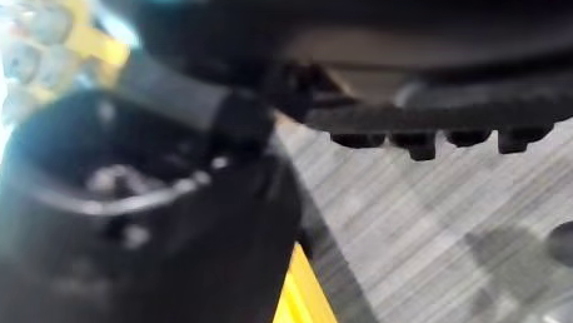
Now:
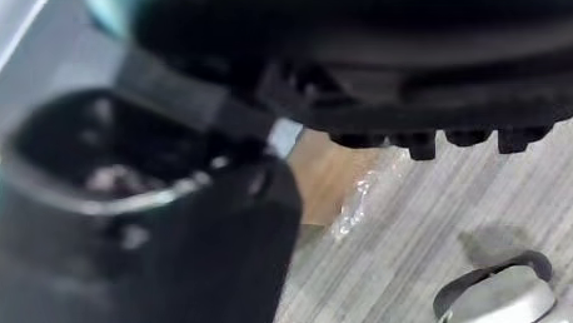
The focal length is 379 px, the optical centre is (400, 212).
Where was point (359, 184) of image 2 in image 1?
hidden
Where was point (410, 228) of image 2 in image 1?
[537, 158]
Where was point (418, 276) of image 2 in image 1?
[531, 209]
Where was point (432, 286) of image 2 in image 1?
[544, 223]
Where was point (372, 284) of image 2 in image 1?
[477, 206]
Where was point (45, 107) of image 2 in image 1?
on the gripper
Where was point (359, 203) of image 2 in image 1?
hidden
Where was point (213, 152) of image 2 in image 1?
on the gripper
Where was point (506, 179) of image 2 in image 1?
out of view
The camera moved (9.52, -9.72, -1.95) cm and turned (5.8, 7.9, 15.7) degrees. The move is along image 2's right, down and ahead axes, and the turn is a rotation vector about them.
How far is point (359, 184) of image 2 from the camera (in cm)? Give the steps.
Same point in image 1: hidden, so can't triangulate
Depth ≈ 70.9 cm
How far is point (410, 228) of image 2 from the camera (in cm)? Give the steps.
Same point in image 1: (537, 158)
Lens distortion: small
Without the rotation = (537, 158) rotated by (-5.8, -7.9, -15.7) degrees = (466, 171)
Disparity in y = 171 - 228 = -57 px
Pixels from centre = 171 - 212 = -41 px
Depth = (focal length · move down - pixels from centre · move ahead) / disparity = (379 · (-9.72) - (-41) · (-1.95)) / (-57) = (-3683.88 - 79.95) / (-57) = -3763.83 / (-57) = 66.0 cm
